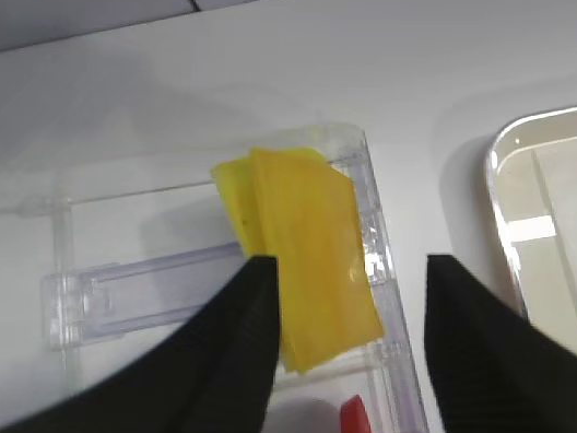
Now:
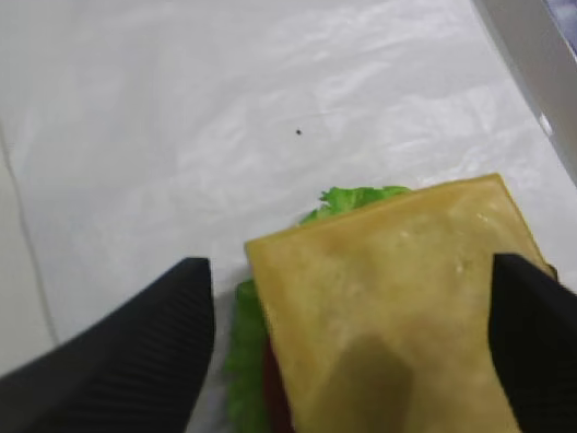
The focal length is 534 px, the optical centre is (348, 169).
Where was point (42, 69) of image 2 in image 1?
out of view
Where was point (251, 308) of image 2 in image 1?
out of view
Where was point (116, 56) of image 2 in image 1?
out of view
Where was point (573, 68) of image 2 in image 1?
out of view
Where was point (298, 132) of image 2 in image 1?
out of view
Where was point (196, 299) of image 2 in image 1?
on the gripper
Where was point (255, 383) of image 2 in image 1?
out of view
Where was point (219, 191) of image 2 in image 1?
out of view
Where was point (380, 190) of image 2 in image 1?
out of view
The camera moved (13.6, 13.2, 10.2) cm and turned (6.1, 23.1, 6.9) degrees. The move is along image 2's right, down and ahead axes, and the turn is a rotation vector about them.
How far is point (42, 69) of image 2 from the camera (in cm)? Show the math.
In image 1: out of view, so can't triangulate
Depth ≈ 19.0 cm
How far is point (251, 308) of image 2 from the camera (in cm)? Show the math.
In image 1: out of view, so can't triangulate
Depth ≈ 16.1 cm
